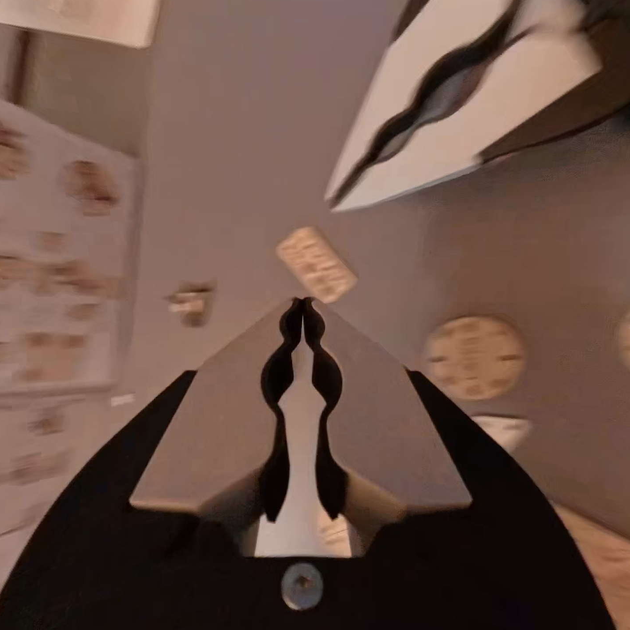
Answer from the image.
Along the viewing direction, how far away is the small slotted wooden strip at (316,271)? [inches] 9.9
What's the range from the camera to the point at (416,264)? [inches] 9.4
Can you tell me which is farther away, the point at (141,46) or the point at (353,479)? point at (141,46)
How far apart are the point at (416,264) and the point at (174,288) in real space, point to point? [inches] 7.1
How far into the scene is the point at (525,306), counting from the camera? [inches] 8.8
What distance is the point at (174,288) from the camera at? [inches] 10.9
